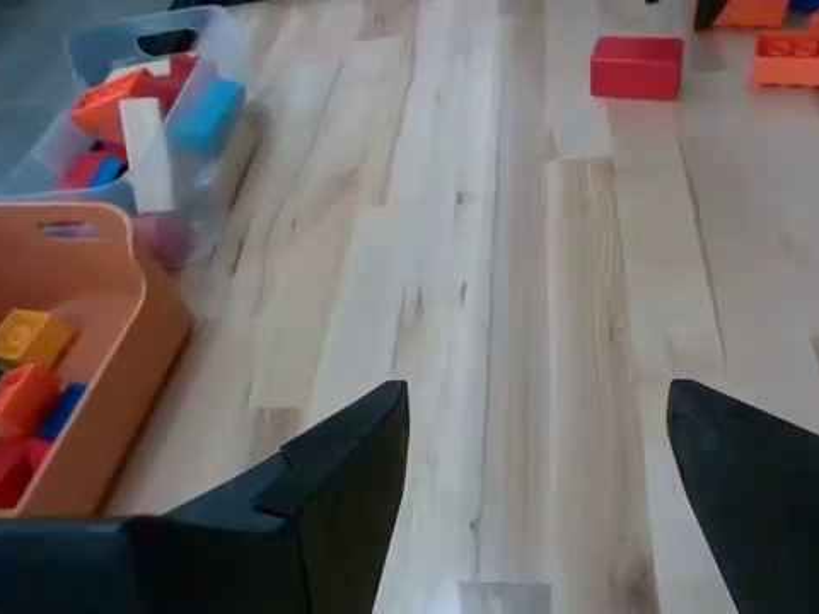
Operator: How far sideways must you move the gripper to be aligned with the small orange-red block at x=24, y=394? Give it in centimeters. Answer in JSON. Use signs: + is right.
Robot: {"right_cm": -25.1}
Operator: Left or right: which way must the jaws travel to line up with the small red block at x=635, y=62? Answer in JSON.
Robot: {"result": "right"}
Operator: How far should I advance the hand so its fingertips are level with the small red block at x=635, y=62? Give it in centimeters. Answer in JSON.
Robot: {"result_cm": 31.9}
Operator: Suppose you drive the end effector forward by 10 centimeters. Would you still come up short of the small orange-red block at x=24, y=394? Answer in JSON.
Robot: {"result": true}
